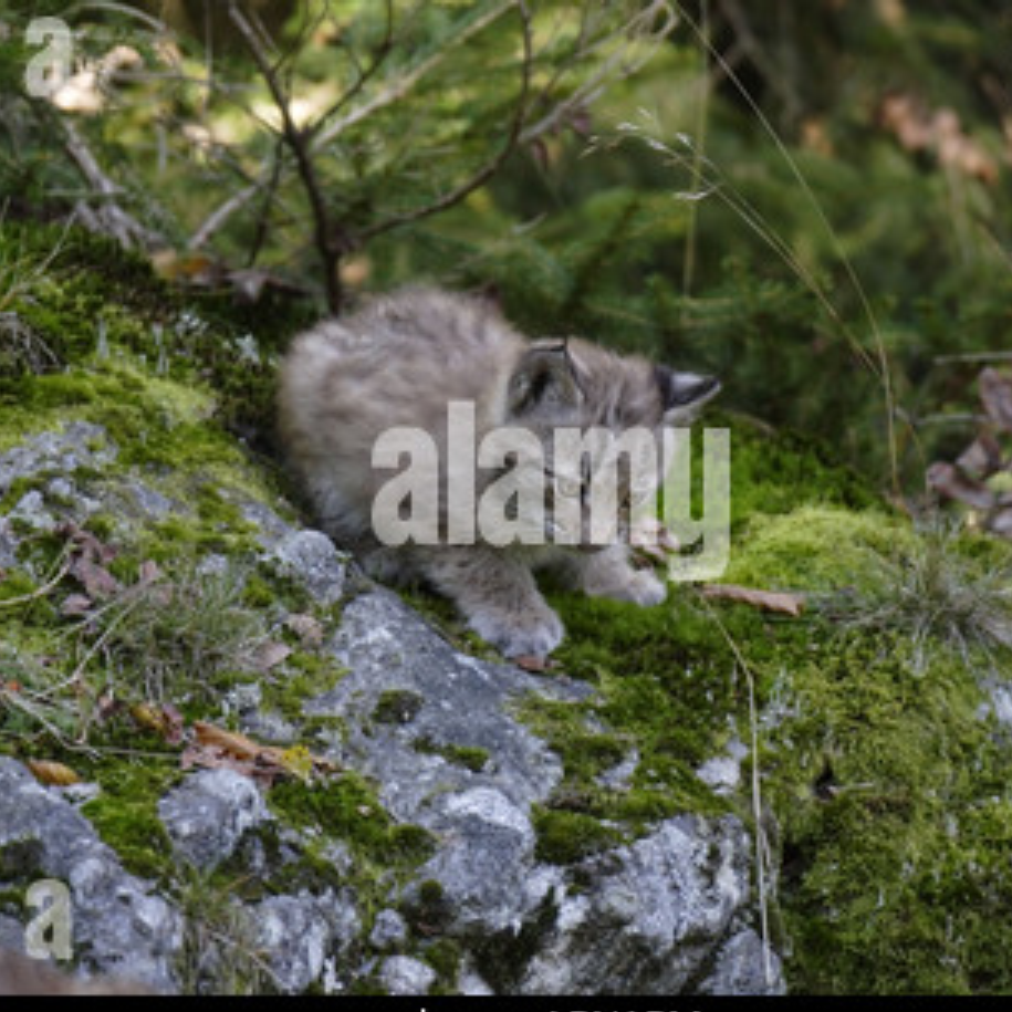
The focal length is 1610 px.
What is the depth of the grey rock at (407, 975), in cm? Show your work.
Endpoints: (378, 974), (436, 974)
True size ≈ 14.0 cm
Size in pixels = 436 - 378 = 58 px
Distance = focal length * true size / size in pixels = 1610 * 14.0 / 58 = 388.6 cm
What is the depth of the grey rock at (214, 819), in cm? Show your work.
Endpoints: (173, 854), (258, 786)
True size ≈ 26.1 cm
Size in pixels = sqrt((258 - 173)^2 + (854 - 786)^2) = 109 px
Distance = focal length * true size / size in pixels = 1610 * 26.1 / 109 = 385.5 cm
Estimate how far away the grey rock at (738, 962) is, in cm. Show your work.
Endpoints: (701, 984), (786, 984)
True size ≈ 23.4 cm
Size in pixels = 786 - 701 = 85 px
Distance = focal length * true size / size in pixels = 1610 * 23.4 / 85 = 443.2 cm
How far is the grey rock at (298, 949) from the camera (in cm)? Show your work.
Endpoints: (250, 927), (360, 927)
True size ≈ 25.9 cm
Size in pixels = 360 - 250 = 110 px
Distance = focal length * true size / size in pixels = 1610 * 25.9 / 110 = 379.1 cm
